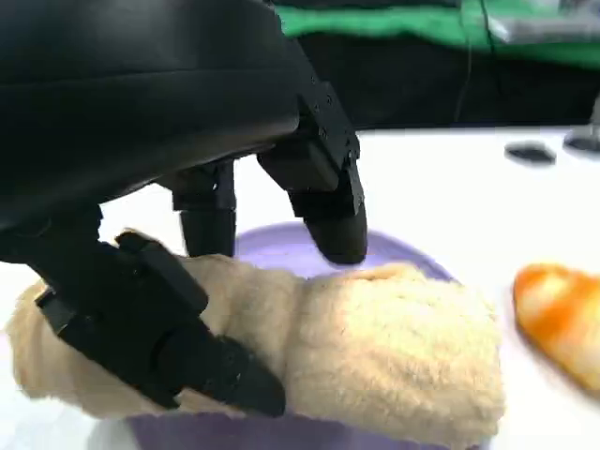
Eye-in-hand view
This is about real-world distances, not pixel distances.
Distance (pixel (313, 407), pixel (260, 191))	285 millimeters
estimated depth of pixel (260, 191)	389 millimeters
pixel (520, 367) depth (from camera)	212 millimeters
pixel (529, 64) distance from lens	693 millimeters
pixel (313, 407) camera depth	126 millimeters
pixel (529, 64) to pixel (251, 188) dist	628 millimeters
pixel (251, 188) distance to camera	395 millimeters
